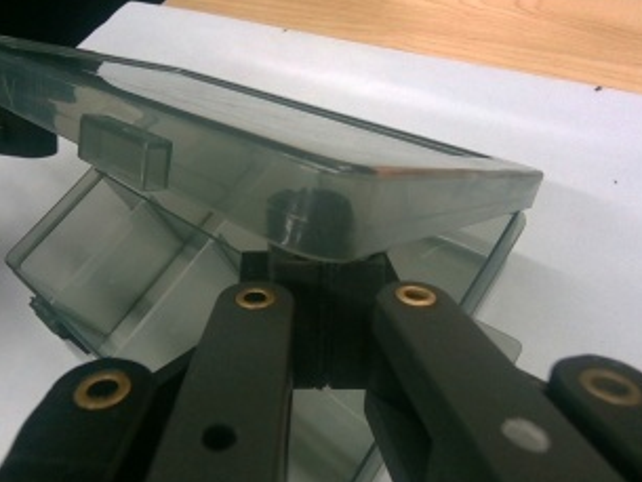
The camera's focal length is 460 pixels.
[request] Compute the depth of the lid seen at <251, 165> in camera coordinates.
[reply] 8.2 centimeters, roughly.
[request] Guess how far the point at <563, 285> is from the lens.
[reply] I'd estimate 18.9 centimeters.
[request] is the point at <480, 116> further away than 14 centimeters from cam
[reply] yes
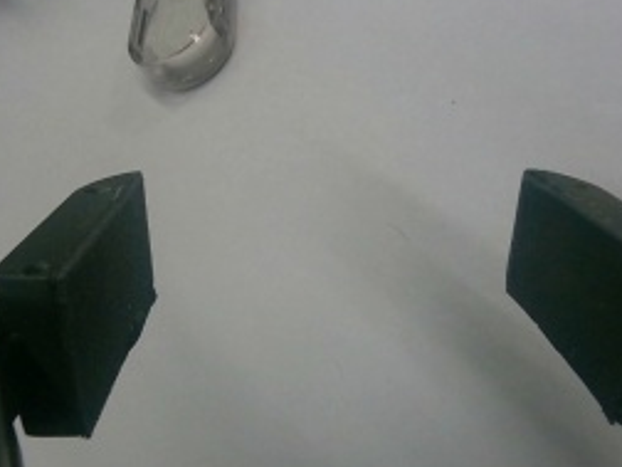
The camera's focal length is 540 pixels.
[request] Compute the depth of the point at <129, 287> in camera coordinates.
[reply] 9.0 centimeters, roughly.
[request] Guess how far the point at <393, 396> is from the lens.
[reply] I'd estimate 13.6 centimeters.
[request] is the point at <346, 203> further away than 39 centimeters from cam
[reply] no
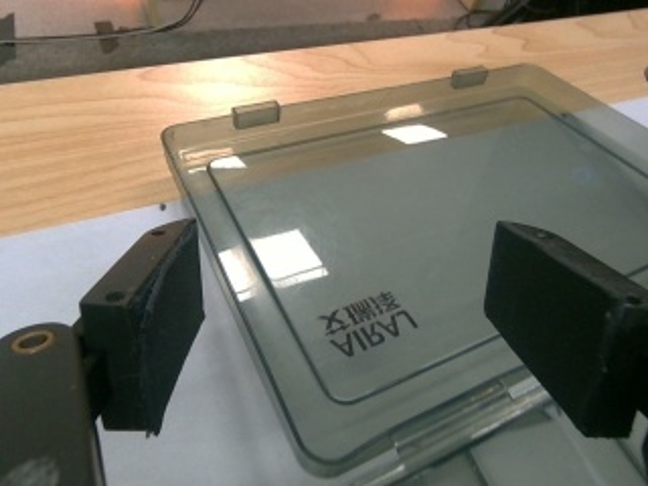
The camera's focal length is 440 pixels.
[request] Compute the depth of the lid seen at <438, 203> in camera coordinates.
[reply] 18.0 centimeters, roughly.
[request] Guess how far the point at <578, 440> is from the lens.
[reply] I'd estimate 13.9 centimeters.
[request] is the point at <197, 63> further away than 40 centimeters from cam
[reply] no
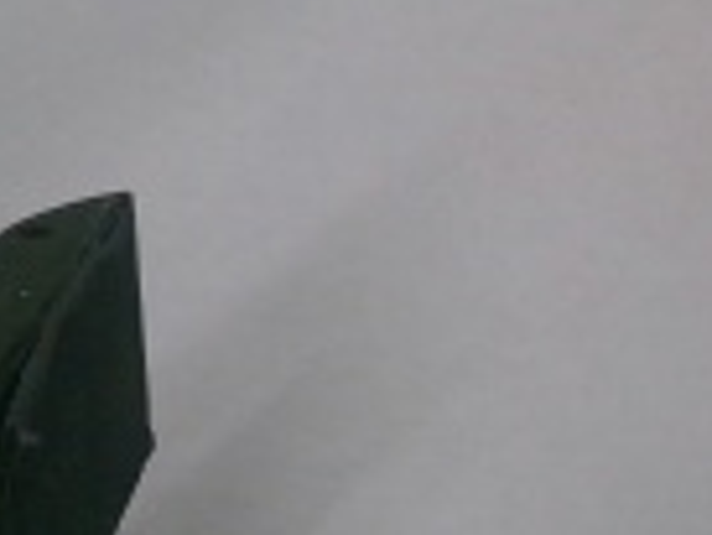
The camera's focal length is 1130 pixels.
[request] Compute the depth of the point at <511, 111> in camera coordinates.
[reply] 19.3 centimeters, roughly.
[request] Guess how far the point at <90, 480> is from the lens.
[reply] I'd estimate 8.7 centimeters.
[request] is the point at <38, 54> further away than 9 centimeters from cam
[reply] yes
